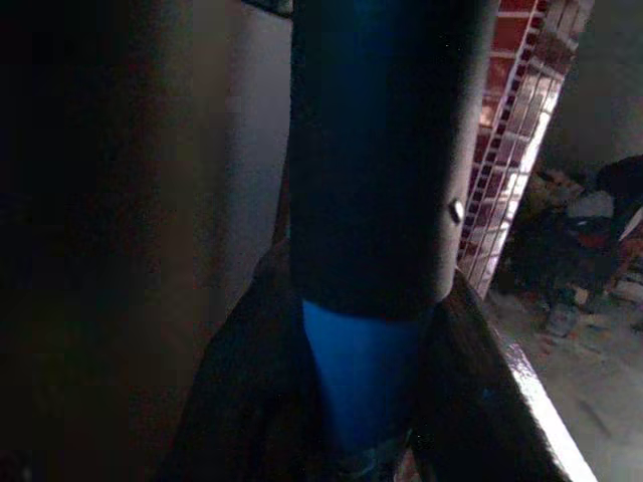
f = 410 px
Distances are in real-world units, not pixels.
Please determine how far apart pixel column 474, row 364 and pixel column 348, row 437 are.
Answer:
2.4 centimetres
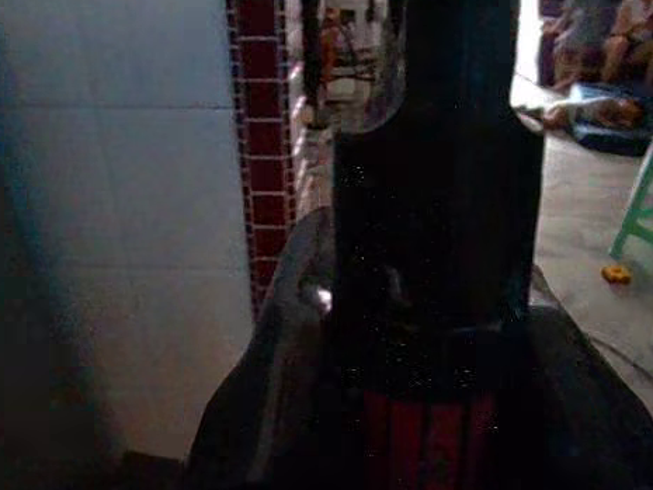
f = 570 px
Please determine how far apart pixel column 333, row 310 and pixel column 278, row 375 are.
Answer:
1.1 centimetres
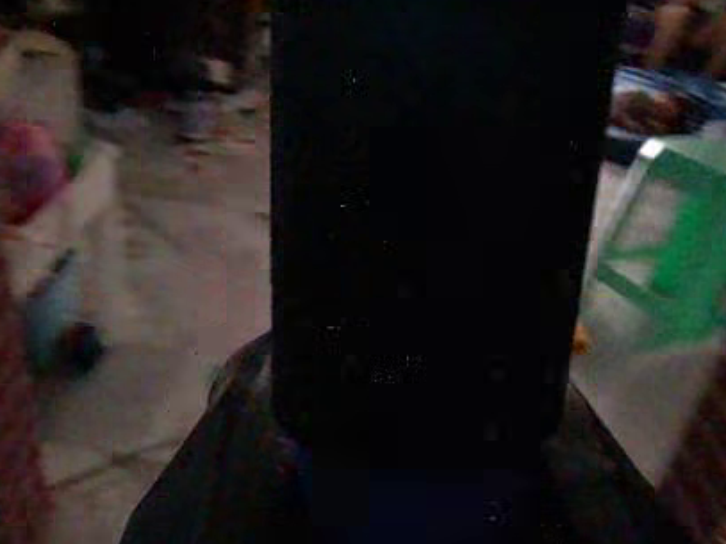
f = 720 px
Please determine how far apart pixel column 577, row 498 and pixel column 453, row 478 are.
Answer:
1.1 centimetres
